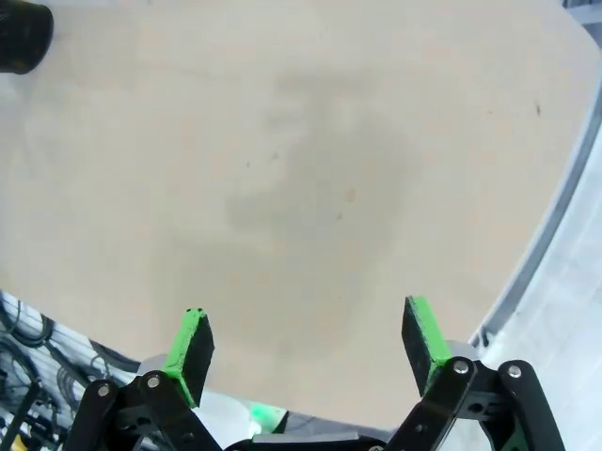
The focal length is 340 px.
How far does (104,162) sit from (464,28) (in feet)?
1.22

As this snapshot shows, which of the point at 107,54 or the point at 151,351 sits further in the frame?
the point at 151,351

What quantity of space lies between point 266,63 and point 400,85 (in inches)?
4.74

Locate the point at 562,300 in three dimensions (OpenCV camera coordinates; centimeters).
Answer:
(101.2, 25.6, 103.9)

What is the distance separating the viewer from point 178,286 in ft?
1.12

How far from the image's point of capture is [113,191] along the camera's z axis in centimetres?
30.1

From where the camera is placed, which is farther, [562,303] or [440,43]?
[562,303]

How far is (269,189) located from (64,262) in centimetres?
25.5

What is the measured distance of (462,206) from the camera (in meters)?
0.32

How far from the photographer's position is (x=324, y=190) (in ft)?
1.02

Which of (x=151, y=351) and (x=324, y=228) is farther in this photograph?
(x=151, y=351)

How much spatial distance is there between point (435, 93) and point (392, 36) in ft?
0.22

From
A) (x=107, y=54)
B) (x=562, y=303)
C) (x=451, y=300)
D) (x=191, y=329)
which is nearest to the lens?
(x=191, y=329)

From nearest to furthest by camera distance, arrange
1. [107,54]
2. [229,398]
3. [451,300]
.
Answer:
[107,54], [451,300], [229,398]

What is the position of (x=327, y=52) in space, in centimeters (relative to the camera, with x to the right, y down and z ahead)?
(2.2, -15.9, 26.7)

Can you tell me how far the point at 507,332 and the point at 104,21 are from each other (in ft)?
5.37

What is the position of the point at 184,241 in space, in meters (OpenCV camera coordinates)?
(-0.116, 0.006, 0.324)

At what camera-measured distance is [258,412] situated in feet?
1.98

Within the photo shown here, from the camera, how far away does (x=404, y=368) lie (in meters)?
0.40

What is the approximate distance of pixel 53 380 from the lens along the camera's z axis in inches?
22.36

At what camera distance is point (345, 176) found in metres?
0.31

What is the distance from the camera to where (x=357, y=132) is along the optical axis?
0.29 m

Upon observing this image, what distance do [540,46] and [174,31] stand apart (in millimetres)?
372
